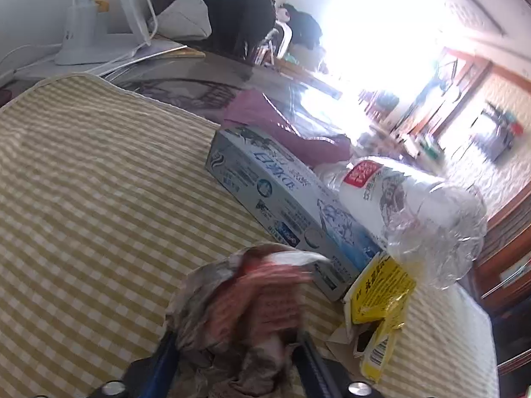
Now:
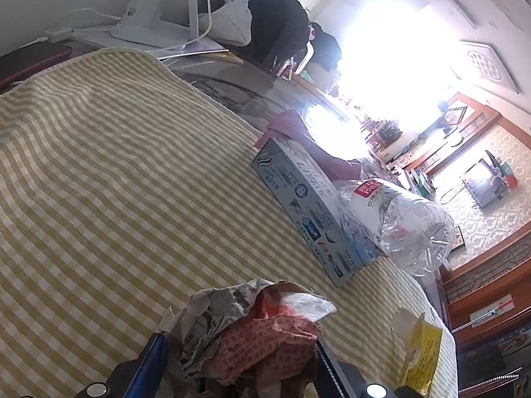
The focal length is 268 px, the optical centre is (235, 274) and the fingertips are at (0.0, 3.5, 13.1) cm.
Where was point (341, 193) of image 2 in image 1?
[327, 182]
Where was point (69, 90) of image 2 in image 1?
[1, 139]
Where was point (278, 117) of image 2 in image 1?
[236, 104]
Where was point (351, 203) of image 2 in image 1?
[341, 195]
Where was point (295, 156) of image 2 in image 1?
[251, 145]
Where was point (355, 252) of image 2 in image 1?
[346, 256]
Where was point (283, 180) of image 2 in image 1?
[242, 179]
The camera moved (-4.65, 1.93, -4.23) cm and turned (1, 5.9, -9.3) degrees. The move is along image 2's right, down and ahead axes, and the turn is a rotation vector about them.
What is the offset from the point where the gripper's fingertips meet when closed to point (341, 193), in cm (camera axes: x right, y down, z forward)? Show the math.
Same point in image 1: (327, 182)
Lens distortion: too large to triangulate
Estimated depth ≈ 24.3 cm
Right of the camera ≈ 10.5 cm
Down from the camera ≈ -8.0 cm
Offset = (right, down, depth) − fingertips = (10.5, -8.0, 24.3) − (0.0, 3.5, 13.1) = (10.5, -11.5, 11.2) cm
Is that point where the fingertips would close? no
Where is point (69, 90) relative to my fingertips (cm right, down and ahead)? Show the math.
Same point in image 1: (1, 139)
Lens distortion: too large to triangulate
Estimated depth ≈ 16.9 cm
Right of the camera ≈ -15.6 cm
Down from the camera ≈ -17.3 cm
Offset = (right, down, depth) − fingertips = (-15.6, -17.3, 16.9) − (0.0, 3.5, 13.1) = (-15.6, -20.8, 3.8) cm
Is that point where the fingertips would close? no
